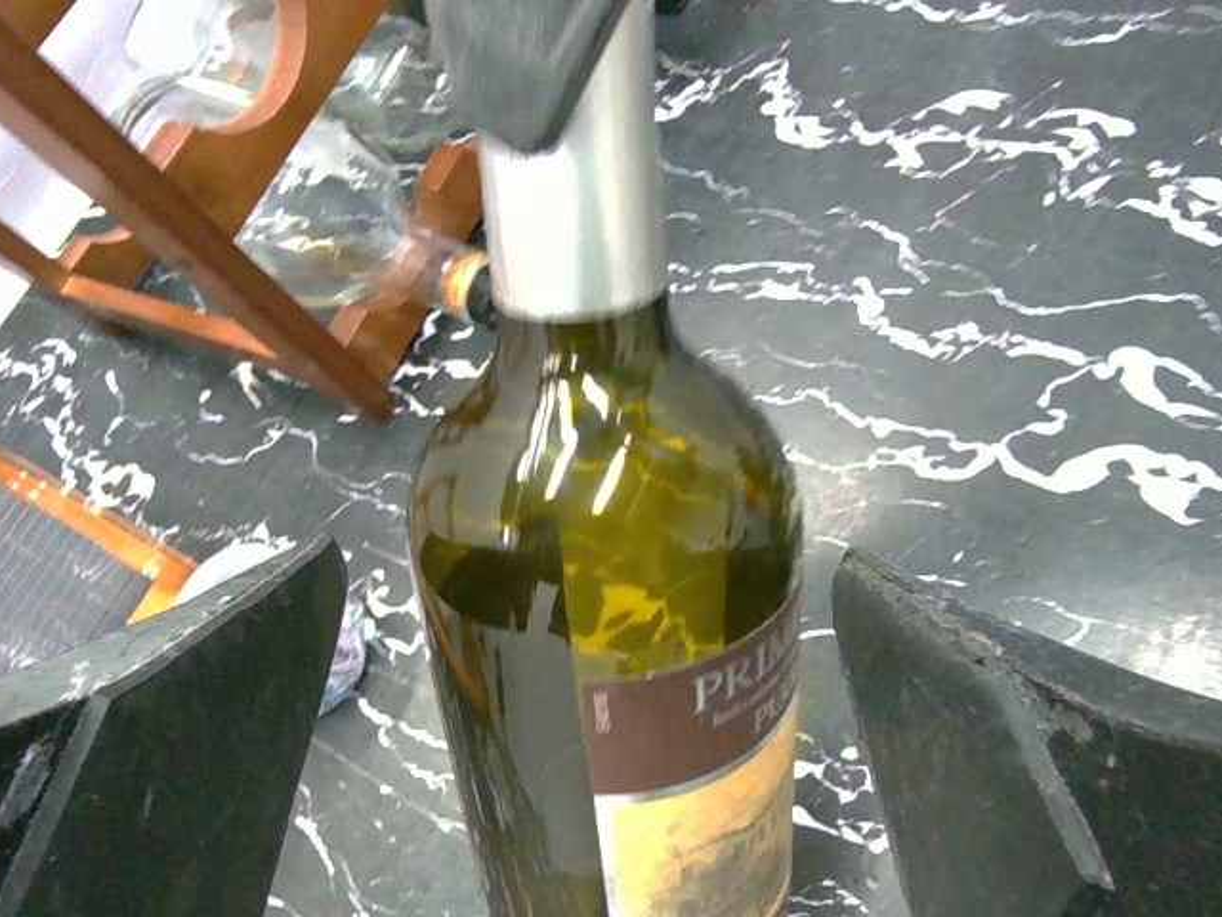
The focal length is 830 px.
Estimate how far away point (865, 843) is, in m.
0.266
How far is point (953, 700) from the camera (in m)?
0.099
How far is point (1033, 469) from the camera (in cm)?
29.9
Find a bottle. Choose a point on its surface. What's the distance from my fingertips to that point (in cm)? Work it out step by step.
Where the fingertips would meet: pixel (580, 565), depth ≈ 14.9 cm
Bottle: pixel (606, 505), depth ≈ 12.2 cm
Ahead = object depth - fingertip depth = 12.2 - 14.9 = -2.7 cm
Right of the fingertips ≈ 0.4 cm
Down from the fingertips ≈ -1.2 cm
Distance = √(ahead² + right² + down²) = √((-2.7)² + 0.4² + (-1.2)²) = 3.0 cm
